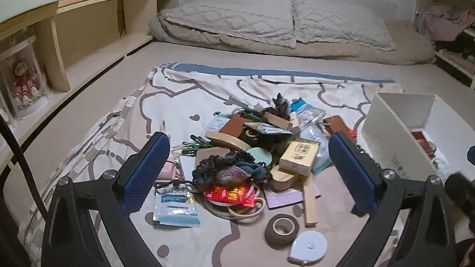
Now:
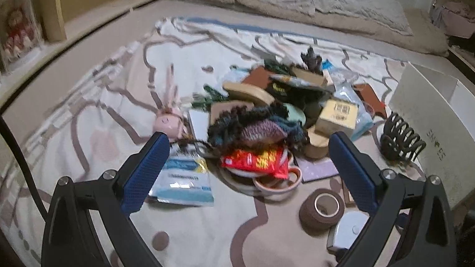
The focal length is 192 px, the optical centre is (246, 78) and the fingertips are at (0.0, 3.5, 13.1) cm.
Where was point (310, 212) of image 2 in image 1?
[270, 231]
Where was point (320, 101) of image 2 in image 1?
[287, 140]
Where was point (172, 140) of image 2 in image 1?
[168, 180]
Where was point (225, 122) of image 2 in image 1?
[204, 167]
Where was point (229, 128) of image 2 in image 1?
[208, 172]
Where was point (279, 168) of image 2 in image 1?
[246, 199]
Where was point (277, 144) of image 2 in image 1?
[245, 182]
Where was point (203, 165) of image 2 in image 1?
[191, 198]
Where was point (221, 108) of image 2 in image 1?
[203, 155]
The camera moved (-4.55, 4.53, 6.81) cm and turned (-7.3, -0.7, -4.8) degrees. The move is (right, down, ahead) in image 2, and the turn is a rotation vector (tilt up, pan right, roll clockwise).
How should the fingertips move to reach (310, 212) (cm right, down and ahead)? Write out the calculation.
In image 1: (270, 231)
Lens distortion: too large to triangulate
Depth by eye: about 14.7 cm
Right of the camera: about 6.2 cm
Down from the camera: about 13.1 cm
Offset = (right, down, depth) - fingertips = (6.2, 13.1, 14.7) - (0.0, 3.5, 13.1) = (6.2, 9.6, 1.6) cm
Is that point where the fingertips would close? no
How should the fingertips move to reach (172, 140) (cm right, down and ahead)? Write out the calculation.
In image 1: (168, 180)
Lens distortion: too large to triangulate
Depth by eye: about 20.8 cm
Right of the camera: about -8.9 cm
Down from the camera: about 7.3 cm
Offset = (right, down, depth) - fingertips = (-8.9, 7.3, 20.8) - (0.0, 3.5, 13.1) = (-8.9, 3.8, 7.7) cm
Is that point where the fingertips would close? no
